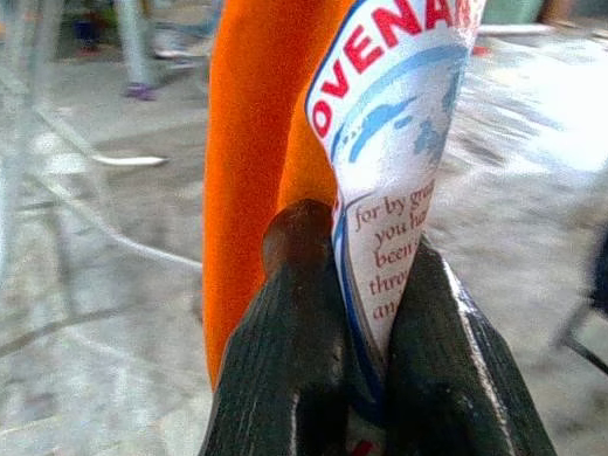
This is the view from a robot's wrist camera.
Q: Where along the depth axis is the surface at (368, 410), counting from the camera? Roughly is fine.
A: 64 millimeters
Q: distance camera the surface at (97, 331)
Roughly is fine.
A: 972 millimeters
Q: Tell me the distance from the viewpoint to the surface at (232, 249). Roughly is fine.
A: 108 millimeters
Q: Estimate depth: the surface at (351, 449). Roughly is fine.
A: 65 millimeters
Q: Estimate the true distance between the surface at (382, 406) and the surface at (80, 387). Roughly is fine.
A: 965 millimeters
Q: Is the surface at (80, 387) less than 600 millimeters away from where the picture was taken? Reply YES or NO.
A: NO
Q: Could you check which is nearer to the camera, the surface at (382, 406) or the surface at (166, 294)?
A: the surface at (382, 406)
